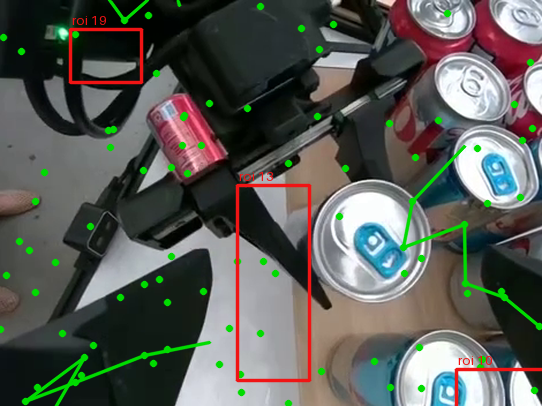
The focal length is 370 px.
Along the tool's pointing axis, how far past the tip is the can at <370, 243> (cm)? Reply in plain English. For the fingertips to be even with the can at <370, 243>, the arm must advance 4.8 cm.
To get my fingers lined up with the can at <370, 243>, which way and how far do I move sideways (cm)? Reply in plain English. The horizontal offset in the image from the tool tip to the can at <370, 243> is 1.5 cm to the right.
